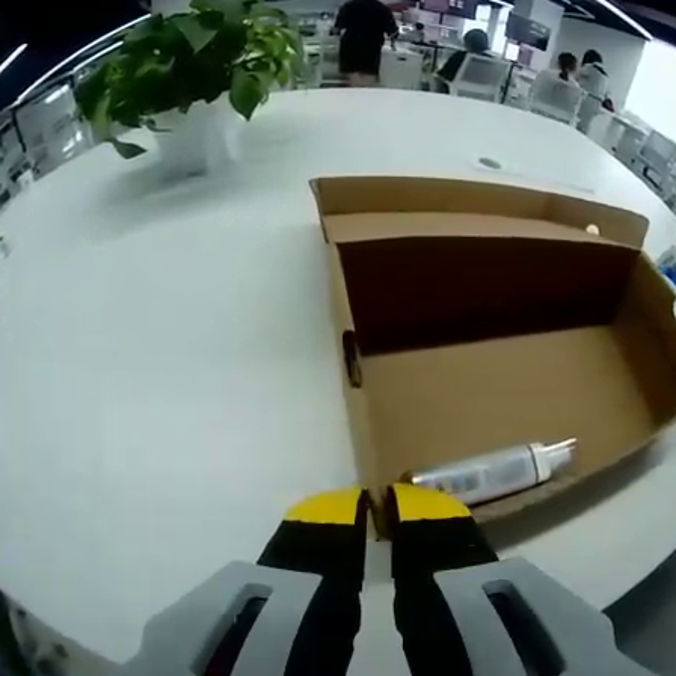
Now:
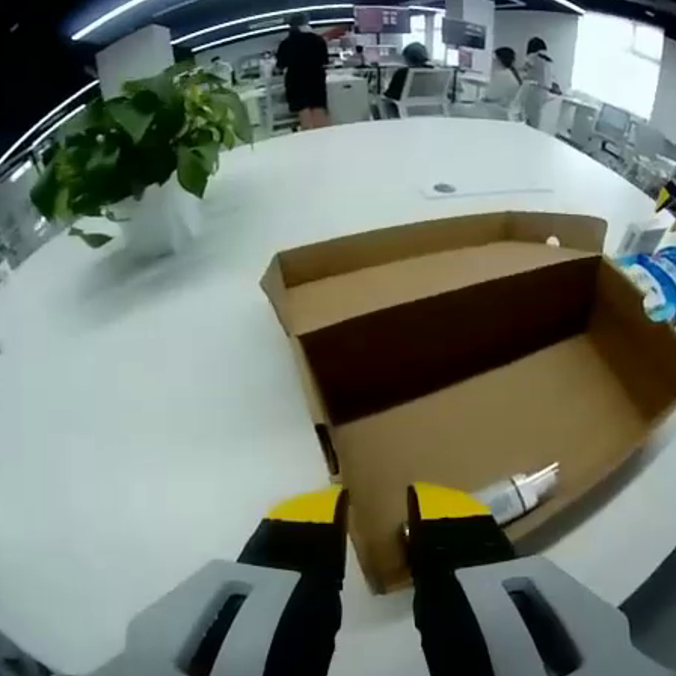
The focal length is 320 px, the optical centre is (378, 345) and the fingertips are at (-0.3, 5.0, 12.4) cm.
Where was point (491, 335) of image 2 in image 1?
[523, 299]
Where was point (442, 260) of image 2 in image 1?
[483, 219]
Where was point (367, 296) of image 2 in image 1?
[411, 226]
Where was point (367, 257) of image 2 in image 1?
[410, 201]
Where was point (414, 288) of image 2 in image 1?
[459, 229]
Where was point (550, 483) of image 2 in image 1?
[564, 459]
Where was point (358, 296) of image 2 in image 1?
[400, 226]
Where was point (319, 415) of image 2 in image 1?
[348, 322]
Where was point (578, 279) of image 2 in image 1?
[613, 270]
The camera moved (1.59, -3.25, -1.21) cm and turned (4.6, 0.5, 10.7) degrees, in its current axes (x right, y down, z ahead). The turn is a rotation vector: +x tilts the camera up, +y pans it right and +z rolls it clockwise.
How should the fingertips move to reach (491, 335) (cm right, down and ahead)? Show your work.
Same point in image 1: (523, 299)
Lens distortion: too large to triangulate
Estimated depth ≈ 26.4 cm
Right of the camera ≈ 9.7 cm
Down from the camera ≈ -0.9 cm
Offset = (right, down, depth) - fingertips = (9.7, -0.9, 26.4) - (-0.3, 5.0, 12.4) = (10.0, -5.9, 14.0) cm
If I closed now, would that point be between the fingertips? no
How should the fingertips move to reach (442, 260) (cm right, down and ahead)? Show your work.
Same point in image 1: (483, 219)
Lens distortion: too large to triangulate
Estimated depth ≈ 31.6 cm
Right of the camera ≈ 6.6 cm
Down from the camera ≈ -8.8 cm
Offset = (right, down, depth) - fingertips = (6.6, -8.8, 31.6) - (-0.3, 5.0, 12.4) = (6.9, -13.8, 19.2) cm
If I closed now, would that point be between the fingertips? no
